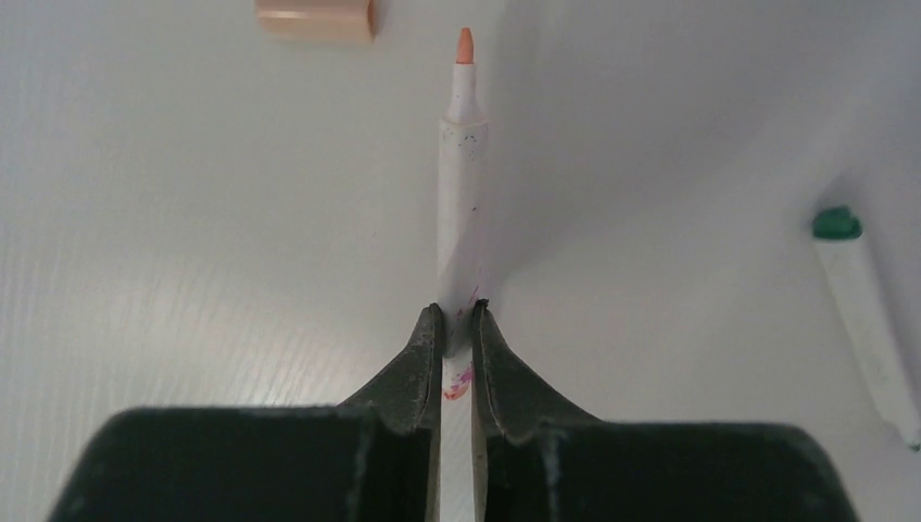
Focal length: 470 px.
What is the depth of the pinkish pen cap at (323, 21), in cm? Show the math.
True size ≈ 3.2 cm
Opposite edges: (260, 21), (374, 21)
Size in pixels = 374 − 260 = 114 px
Distance = focal length × true size / size in pixels = 470 × 3.2 / 114 = 13.2 cm
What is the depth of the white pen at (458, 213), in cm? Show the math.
True size ≈ 1.2 cm
Opposite edges: (438, 213), (483, 214)
Size in pixels = √((483 − 438)² + (214 − 213)²) = 45 px
Distance = focal length × true size / size in pixels = 470 × 1.2 / 45 = 12.5 cm
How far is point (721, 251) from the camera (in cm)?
15.6
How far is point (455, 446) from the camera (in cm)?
18.4
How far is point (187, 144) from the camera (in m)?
0.144
